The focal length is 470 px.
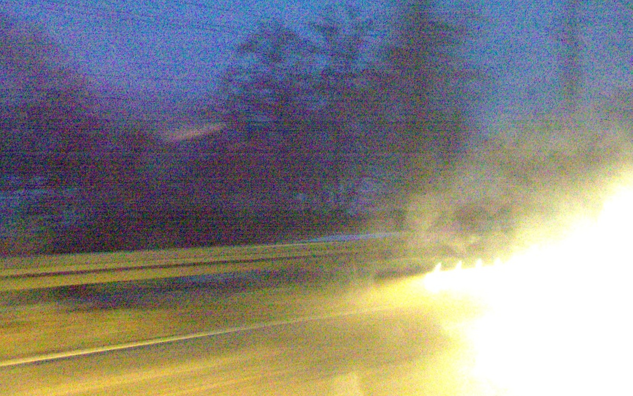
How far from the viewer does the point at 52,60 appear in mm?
38980

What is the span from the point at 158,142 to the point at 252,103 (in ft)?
41.5

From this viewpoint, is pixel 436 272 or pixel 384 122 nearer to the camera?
pixel 436 272

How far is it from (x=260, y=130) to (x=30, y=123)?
62.8 ft

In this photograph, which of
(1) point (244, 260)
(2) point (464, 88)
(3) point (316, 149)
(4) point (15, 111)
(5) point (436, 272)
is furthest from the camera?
(4) point (15, 111)

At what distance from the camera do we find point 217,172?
35353mm

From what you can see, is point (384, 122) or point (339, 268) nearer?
point (339, 268)

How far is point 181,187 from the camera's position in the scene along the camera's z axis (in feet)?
110

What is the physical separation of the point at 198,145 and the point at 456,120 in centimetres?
3284

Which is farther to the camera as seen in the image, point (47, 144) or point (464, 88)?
point (47, 144)

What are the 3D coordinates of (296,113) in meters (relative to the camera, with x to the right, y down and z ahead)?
(-1.57, -6.50, 37.58)

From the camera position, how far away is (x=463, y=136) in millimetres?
10733

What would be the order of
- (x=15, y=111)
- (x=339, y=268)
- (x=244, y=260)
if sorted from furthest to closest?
(x=15, y=111)
(x=339, y=268)
(x=244, y=260)

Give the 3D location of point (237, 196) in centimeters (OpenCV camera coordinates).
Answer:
(-525, -10, 3174)

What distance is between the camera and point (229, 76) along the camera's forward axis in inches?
1758

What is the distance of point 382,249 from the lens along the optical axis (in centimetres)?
665

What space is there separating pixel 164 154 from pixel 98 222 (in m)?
13.8

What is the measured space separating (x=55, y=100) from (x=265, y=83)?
679 inches

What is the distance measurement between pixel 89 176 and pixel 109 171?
1831 millimetres

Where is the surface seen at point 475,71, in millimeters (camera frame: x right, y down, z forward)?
(3759, -2864, 10834)

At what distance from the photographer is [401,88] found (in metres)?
10.4

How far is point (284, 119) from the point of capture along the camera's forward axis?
1492 inches

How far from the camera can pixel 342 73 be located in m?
10.5
